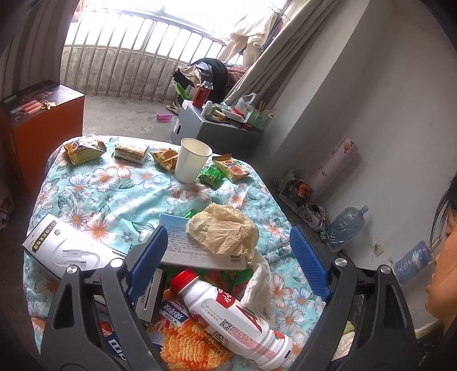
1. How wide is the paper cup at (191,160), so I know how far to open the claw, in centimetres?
Approx. 5.9 cm
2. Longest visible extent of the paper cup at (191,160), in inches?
Approx. 4.1 in
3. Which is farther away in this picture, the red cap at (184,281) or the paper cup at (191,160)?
The paper cup
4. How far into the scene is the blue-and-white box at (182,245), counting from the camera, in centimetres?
Approx. 22.3 cm
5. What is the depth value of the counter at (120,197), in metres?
Approx. 0.274 m
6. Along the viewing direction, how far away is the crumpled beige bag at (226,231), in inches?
Approx. 9.6 in
